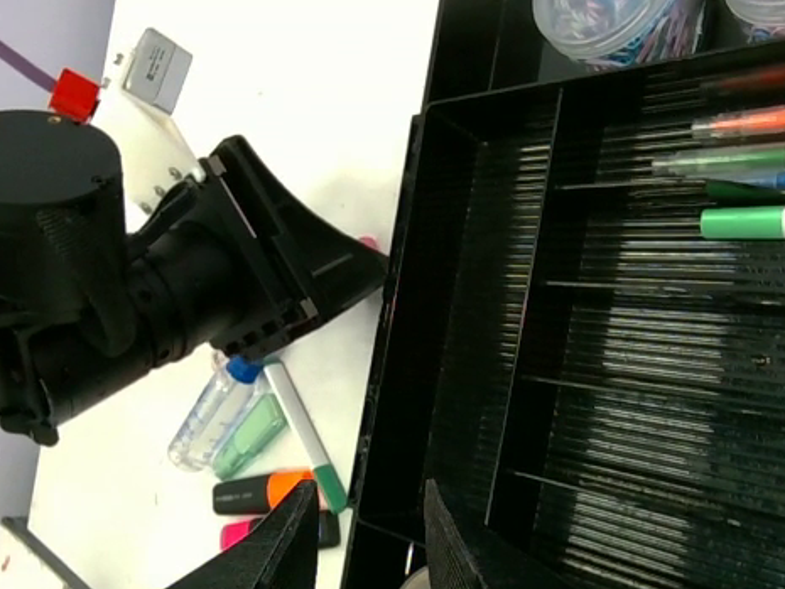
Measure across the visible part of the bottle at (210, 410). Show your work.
True size ≈ 3.4 cm
Endpoints: (196, 402), (236, 426)
Apparent size = √((236 − 196)² + (426 − 402)²) = 47 px
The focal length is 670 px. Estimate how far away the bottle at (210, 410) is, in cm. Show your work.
Distance = focal length × true size / apparent size = 670 × 3.4 / 47 = 48.5 cm
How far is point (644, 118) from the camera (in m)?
0.294
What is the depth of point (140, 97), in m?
0.302
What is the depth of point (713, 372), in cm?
27.1
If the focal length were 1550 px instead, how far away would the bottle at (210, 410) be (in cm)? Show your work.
Distance = focal length × true size / apparent size = 1550 × 3.4 / 47 = 112.1 cm
